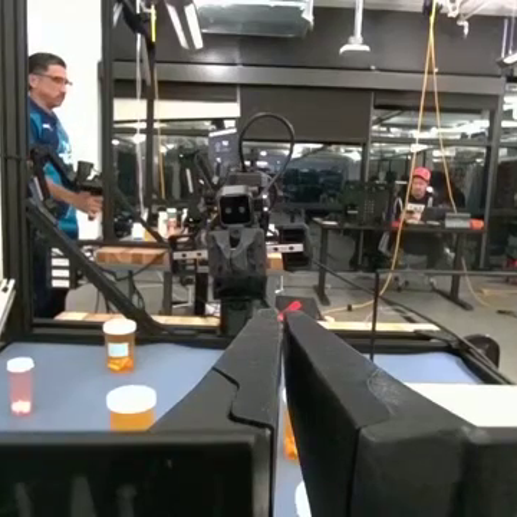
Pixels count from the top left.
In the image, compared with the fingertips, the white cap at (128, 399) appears lower.
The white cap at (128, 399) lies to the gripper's left.
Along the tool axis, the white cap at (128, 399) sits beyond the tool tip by 27 cm.
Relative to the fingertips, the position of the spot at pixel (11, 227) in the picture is higher.
